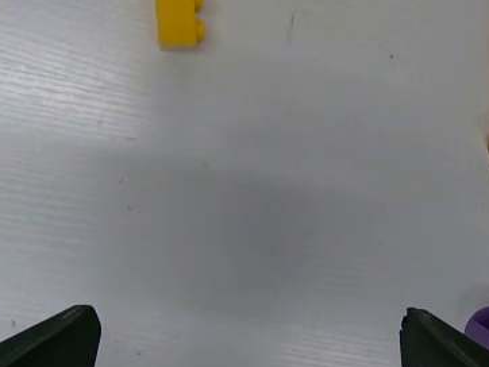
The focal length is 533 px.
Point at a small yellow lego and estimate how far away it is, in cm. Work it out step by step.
Pixel: (180, 11)
Edges: (156, 13), (199, 11)
Apparent span = √((199 - 156)² + (13 - 11)²) = 43 px
True span ≈ 2.2 cm
Distance from the camera = focal length · true span / apparent span = 533 · 2.2 / 43 = 27.3 cm
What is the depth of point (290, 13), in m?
0.302
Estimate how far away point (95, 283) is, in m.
0.326
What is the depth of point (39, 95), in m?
0.291
